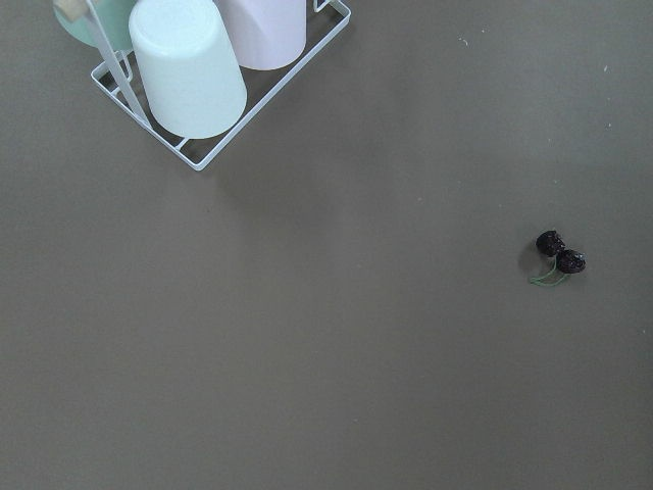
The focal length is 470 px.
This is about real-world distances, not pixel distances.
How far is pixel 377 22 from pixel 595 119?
25.8 cm

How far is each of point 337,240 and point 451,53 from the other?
0.241 metres

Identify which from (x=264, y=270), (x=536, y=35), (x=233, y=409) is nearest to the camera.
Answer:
(x=233, y=409)

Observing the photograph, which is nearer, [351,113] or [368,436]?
[368,436]

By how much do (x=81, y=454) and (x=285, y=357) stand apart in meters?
0.182

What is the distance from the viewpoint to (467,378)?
440 millimetres

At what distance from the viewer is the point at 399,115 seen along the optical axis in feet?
1.583

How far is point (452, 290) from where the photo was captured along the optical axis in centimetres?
45.5

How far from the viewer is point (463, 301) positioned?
45.4 cm

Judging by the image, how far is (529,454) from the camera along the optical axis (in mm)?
434

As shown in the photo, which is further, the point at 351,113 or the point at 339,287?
the point at 351,113

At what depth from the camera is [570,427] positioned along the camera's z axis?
445 millimetres

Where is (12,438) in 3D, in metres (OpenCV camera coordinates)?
(-0.254, 0.154, 0.381)

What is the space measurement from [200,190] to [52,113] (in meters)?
0.152

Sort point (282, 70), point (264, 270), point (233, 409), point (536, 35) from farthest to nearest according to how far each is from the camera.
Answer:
point (536, 35) > point (282, 70) > point (264, 270) > point (233, 409)

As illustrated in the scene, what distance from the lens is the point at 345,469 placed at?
1.347 feet

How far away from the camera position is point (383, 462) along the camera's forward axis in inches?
16.37

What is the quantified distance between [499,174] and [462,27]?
16.8 centimetres

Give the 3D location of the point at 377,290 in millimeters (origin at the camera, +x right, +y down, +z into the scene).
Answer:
(47, 40, 445)

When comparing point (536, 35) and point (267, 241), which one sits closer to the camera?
point (267, 241)

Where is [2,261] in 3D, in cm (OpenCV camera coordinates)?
(-27.8, 1.2, 40.6)

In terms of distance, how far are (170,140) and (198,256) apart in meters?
0.113

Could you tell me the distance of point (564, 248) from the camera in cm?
48.0
